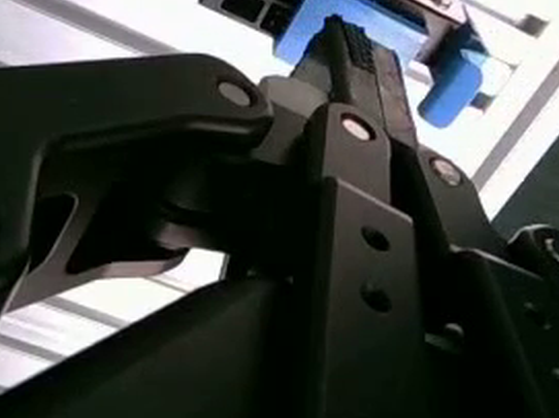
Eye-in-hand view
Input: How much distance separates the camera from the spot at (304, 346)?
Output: 7.7 cm.
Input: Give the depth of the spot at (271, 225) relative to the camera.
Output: 10.8 cm.
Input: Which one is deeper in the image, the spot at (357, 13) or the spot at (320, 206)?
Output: The spot at (357, 13).
